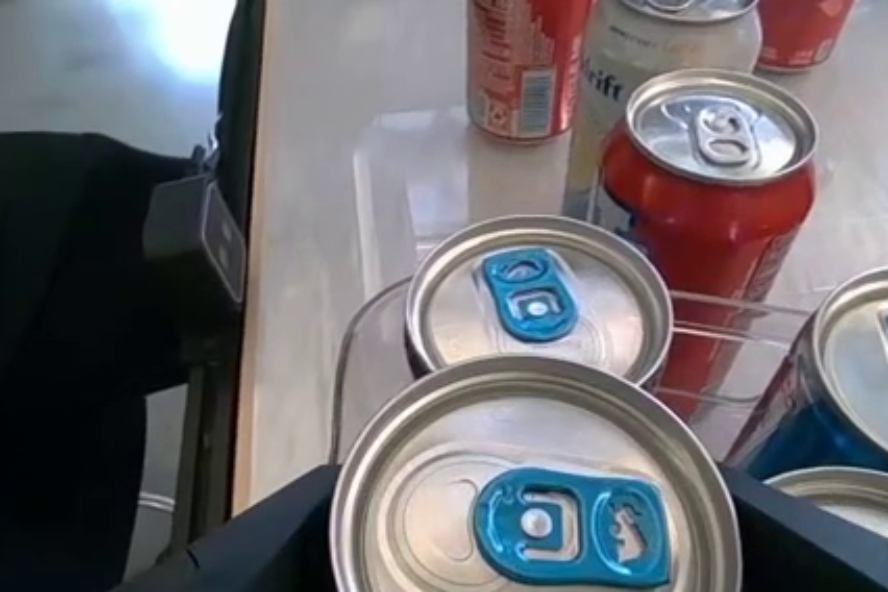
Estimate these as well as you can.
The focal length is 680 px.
Query: Work out how far the gripper fingertips are from the blue-tabbed can at 534,528. Tell me briefly.
Result: Around 2.6 cm, I'd say.
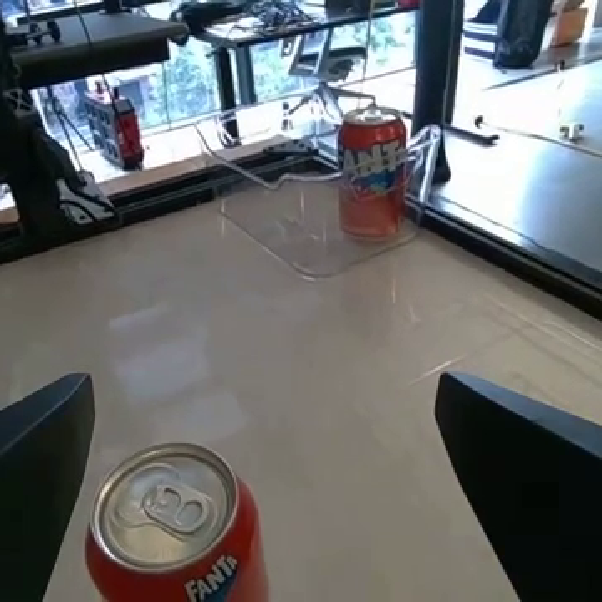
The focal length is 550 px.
Query: Work out how far the gripper fingertips are from the can. Tell me briefly.
Result: Around 10.5 cm, I'd say.
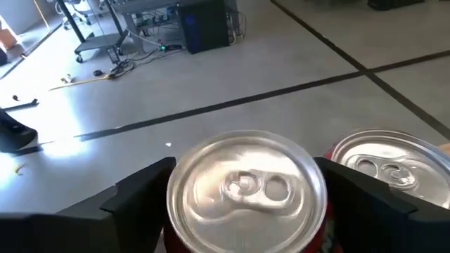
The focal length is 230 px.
Query: Work out how far the gripper fingertips are from the red soda can at 245,190. Tell me briefly.
Result: Around 2.8 cm, I'd say.
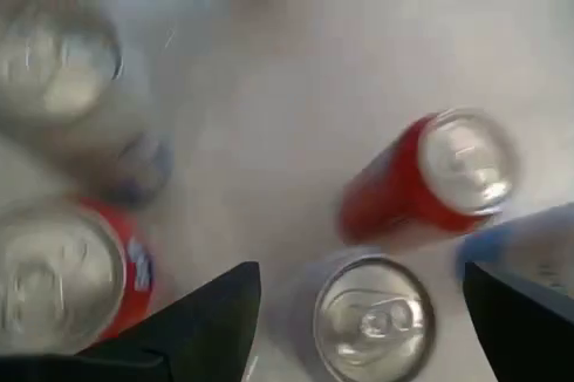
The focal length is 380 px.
Query: Work out how far the gripper fingertips are from the silver-topped can at 374,322. Tell me briefly.
Result: Around 5.8 cm, I'd say.
